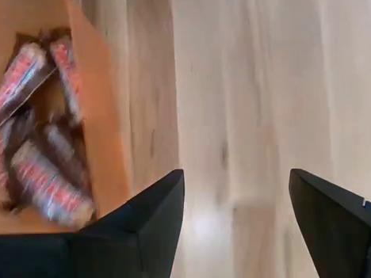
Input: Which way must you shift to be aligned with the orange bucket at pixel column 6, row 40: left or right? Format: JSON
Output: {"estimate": "left"}
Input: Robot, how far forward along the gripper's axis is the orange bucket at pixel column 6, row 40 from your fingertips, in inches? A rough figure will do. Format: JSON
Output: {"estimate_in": 5}
